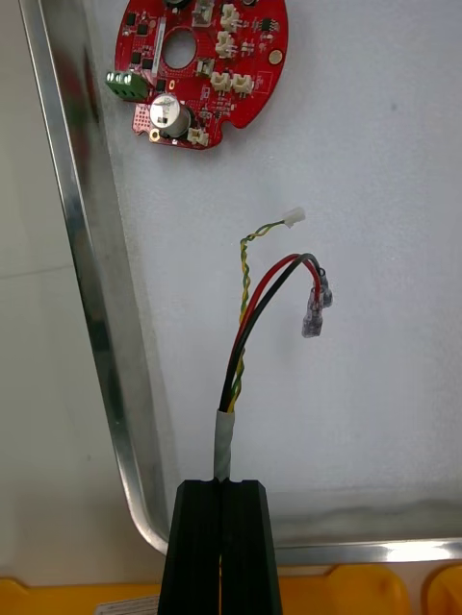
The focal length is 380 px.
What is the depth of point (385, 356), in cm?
20.2
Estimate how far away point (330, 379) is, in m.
0.21
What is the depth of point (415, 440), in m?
0.21
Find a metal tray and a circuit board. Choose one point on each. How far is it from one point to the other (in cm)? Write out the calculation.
Metal tray: pixel (63, 64), depth ≈ 18.2 cm
Circuit board: pixel (236, 61), depth ≈ 17.7 cm
Offset across the image ≈ 8.4 cm
Depth offset = 18.2 − 17.7 = 0.5 cm
Straight-line distance = √(offset across the image² + depth offset²) = √(8.4² + 0.5²) = 8.4 cm
